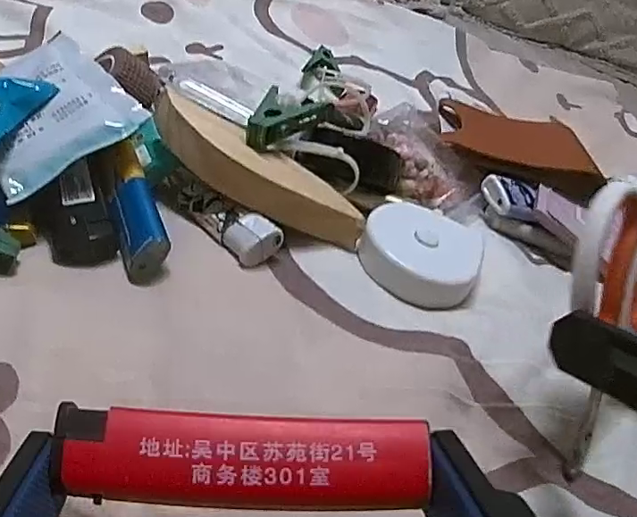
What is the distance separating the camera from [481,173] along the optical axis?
0.281 m

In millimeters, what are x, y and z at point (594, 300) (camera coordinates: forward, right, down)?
(149, 83, 11)

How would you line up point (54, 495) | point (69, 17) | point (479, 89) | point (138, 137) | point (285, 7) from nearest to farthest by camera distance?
point (54, 495), point (138, 137), point (69, 17), point (285, 7), point (479, 89)

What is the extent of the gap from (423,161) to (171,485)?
0.207 metres

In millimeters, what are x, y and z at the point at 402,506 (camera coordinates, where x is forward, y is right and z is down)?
(103, 18, 50)

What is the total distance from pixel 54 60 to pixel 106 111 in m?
0.054

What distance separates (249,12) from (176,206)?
244mm

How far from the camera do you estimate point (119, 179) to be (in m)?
0.203

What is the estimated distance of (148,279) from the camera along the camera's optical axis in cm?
18.4

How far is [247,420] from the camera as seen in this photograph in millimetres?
107

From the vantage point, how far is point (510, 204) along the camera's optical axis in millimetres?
260

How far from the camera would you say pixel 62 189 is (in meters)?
0.195

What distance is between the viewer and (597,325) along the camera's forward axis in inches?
5.55

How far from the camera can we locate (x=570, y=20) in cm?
81.5

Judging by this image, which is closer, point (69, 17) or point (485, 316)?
point (485, 316)

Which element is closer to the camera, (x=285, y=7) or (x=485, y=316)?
(x=485, y=316)
